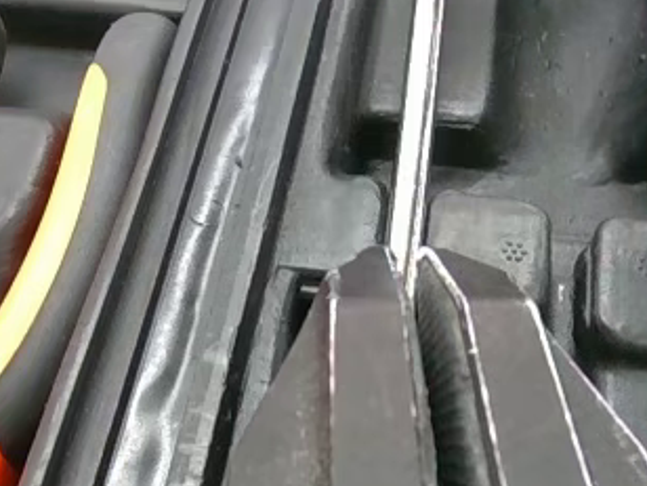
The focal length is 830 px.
Out of the point at x=475, y=310 and the point at x=68, y=221, which is closer in?
[A] the point at x=475, y=310
[B] the point at x=68, y=221

[A] the point at x=475, y=310

Can you tell how far the thin screwdriver at x=421, y=62 is from the camera?
[A] 2.4 in
[B] 3.5 in
[C] 5.0 in
[D] 7.2 in

[C] 5.0 in

Quick one: depth of the point at x=429, y=476?
[A] 4.0 in
[B] 2.4 in

[B] 2.4 in

Any idea how far the point at x=181, y=348 is from the thin screwdriver at x=421, y=62?
[A] 1.2 in
[B] 0.7 in
[C] 4.2 in
[D] 2.3 in

[D] 2.3 in

Can you measure the point at x=429, y=476 to the point at x=68, y=221?
[A] 0.7 in
[B] 2.9 in
[C] 1.4 in
[D] 5.7 in

[B] 2.9 in

Find the depth of the point at x=181, y=348.
[A] 1.1 in
[B] 2.1 in
[C] 4.0 in
[D] 7.8 in

[C] 4.0 in

camera to the point at x=622, y=68 longer than camera to the point at x=238, y=453?
[A] Yes
[B] No

[A] Yes

